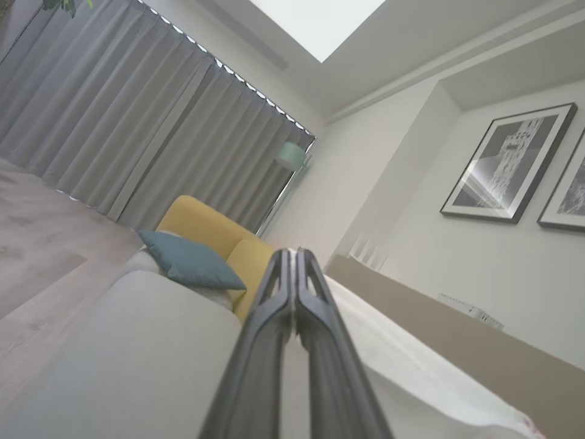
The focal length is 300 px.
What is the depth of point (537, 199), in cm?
119.5
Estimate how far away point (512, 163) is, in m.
1.364
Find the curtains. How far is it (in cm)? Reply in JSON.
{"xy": [145, 135], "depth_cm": 311.1}
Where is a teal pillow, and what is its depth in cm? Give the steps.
Location: (191, 264)
Edges: (146, 248), (243, 283)
Apparent span = √((243 − 146)² + (283 − 248)²) = 103 px
Physical span ≈ 52.8 cm
Distance from the camera = focal length × physical span / apparent span = 300 × 52.8 / 103 = 153.8 cm
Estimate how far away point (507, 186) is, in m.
1.321
